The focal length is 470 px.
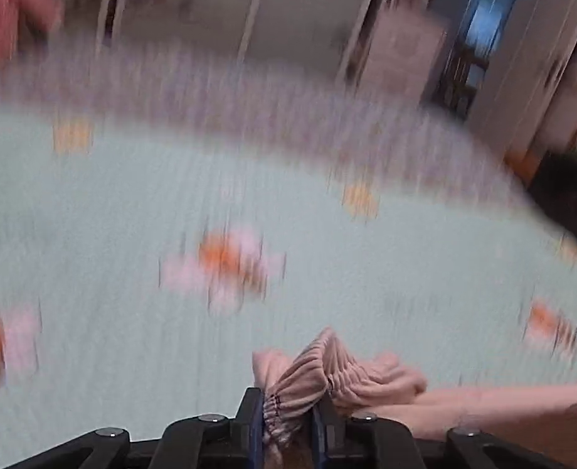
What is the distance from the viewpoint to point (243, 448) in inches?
3.63

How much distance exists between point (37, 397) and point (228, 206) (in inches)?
17.23

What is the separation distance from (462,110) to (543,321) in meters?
3.284

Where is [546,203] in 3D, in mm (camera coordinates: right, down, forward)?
(1037, -149, 1680)

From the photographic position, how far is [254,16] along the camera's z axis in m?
2.133

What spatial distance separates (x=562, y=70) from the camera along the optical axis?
2158 mm

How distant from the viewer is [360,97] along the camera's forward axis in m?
1.540

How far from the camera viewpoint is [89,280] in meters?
0.518

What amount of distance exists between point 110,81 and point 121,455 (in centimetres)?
120.4

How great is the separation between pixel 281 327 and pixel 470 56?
406.7 centimetres

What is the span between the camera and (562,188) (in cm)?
170.7

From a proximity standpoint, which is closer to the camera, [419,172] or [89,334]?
[89,334]

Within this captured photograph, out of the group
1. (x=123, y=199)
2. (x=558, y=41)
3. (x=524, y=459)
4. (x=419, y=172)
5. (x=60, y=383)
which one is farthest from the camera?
(x=558, y=41)

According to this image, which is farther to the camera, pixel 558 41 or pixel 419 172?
pixel 558 41

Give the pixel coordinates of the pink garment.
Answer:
[312,375]

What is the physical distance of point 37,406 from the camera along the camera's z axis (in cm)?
36.3

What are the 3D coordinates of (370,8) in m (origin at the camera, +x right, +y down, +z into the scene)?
(0.417, -1.162, 2.169)

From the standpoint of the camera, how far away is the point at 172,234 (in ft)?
2.091
